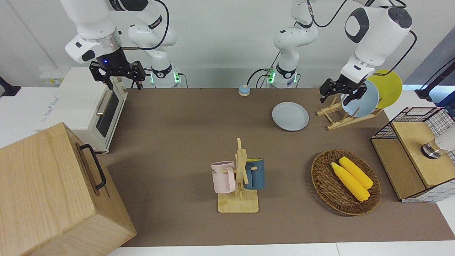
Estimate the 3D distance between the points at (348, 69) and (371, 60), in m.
0.063
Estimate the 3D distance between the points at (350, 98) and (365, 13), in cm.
29.1
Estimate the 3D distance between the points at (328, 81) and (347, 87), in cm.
7.0
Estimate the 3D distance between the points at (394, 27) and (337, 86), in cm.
23.8
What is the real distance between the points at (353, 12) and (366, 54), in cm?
14.1
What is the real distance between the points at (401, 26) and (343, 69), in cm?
16.2
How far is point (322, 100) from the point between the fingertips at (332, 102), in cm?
5.4
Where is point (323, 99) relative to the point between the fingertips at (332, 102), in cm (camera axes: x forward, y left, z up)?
-2.5, 4.9, 1.2
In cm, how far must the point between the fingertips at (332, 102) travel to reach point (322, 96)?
6.0
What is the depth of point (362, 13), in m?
0.635
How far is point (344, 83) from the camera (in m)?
0.736
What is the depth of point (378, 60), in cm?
63.7
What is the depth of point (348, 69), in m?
0.660
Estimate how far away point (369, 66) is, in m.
0.654
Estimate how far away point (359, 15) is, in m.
0.637
